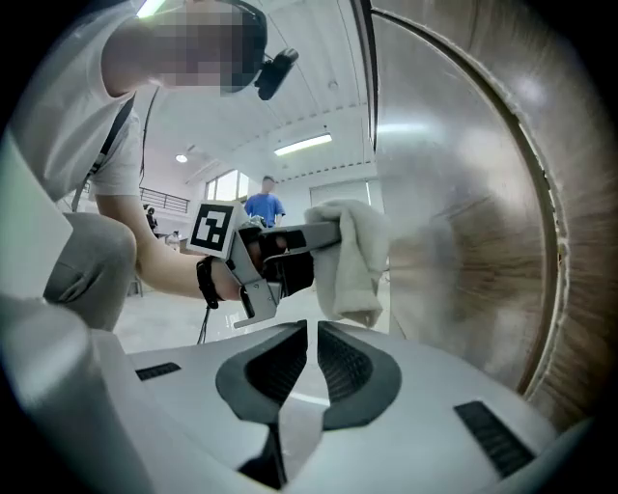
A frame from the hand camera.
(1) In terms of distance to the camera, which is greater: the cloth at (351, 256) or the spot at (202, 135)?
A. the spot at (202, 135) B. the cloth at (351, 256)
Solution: A
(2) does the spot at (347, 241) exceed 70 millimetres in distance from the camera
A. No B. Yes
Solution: B
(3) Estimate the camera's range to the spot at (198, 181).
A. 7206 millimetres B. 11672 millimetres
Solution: A
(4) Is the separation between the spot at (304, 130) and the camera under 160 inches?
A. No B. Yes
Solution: B
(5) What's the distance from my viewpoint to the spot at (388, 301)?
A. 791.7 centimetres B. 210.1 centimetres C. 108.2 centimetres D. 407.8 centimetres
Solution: C
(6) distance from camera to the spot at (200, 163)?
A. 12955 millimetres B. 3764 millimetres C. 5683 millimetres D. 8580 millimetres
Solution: C
